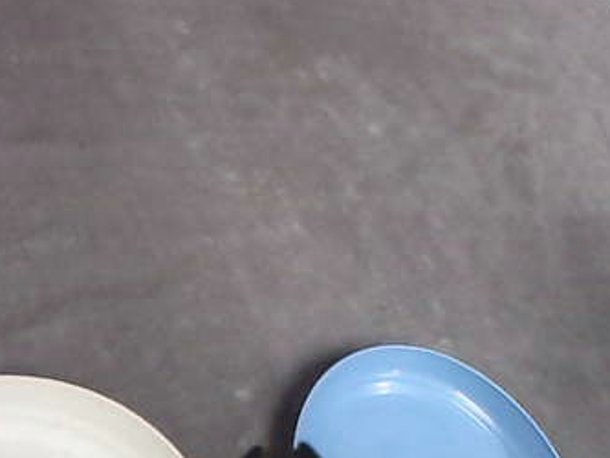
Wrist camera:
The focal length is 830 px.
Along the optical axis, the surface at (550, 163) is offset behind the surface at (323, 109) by 0.115 metres.
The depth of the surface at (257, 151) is 0.629 metres.
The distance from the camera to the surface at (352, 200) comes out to 0.645 metres.
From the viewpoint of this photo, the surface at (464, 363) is 0.591 metres away.
